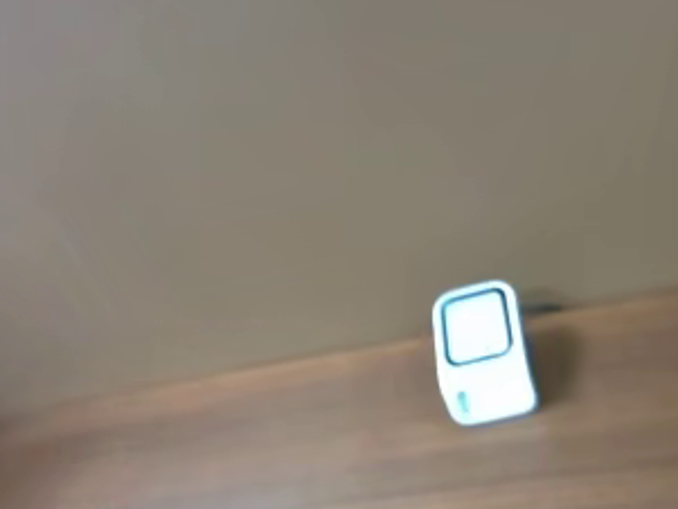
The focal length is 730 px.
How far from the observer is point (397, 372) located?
33.12 inches

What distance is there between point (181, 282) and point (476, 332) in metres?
0.367

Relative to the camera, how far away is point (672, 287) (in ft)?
2.470

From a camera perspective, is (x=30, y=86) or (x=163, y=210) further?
(x=163, y=210)

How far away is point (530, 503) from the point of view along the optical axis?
0.621 metres

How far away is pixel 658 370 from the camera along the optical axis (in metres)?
0.672

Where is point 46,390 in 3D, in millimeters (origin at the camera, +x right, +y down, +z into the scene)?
(-391, 188, 1080)

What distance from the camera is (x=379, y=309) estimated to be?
2.844 ft

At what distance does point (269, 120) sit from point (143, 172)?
6.27 inches

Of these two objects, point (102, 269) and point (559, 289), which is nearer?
point (559, 289)

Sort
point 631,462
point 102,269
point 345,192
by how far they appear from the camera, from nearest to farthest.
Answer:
point 631,462 → point 345,192 → point 102,269

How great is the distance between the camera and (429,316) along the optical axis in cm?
85.6

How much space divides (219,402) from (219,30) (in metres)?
0.461

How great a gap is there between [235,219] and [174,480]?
0.996 ft

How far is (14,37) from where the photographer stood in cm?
74.9

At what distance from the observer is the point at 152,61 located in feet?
2.393

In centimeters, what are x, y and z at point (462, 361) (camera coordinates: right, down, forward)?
(12.3, 10.6, 71.0)

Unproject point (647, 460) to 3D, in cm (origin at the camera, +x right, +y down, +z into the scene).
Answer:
(27.0, 18.2, 59.8)

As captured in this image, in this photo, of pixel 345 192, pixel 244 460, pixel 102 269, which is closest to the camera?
pixel 345 192

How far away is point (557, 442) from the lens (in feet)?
2.162

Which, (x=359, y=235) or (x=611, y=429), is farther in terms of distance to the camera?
(x=359, y=235)

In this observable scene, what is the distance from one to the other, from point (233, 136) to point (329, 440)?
13.12 inches

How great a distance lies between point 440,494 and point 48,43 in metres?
0.555
